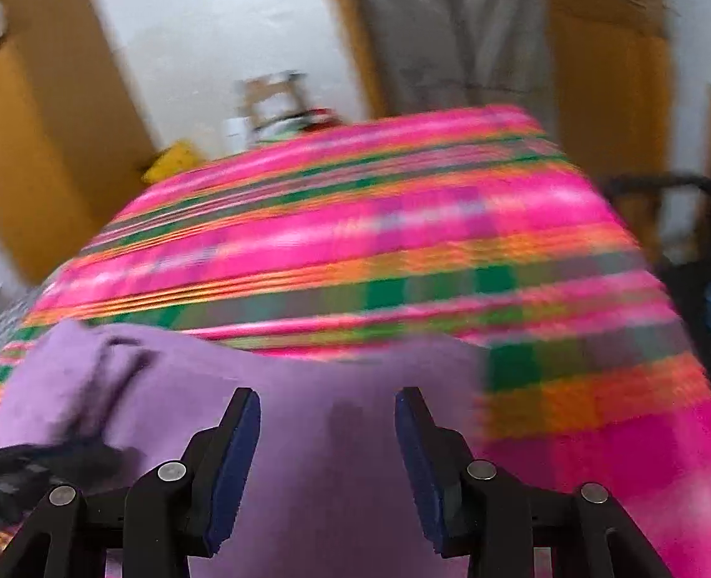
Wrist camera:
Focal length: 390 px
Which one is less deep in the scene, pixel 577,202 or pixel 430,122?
pixel 577,202
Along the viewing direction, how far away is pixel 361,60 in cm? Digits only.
123.5
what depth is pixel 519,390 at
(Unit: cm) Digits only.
18.7
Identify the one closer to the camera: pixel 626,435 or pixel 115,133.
pixel 626,435
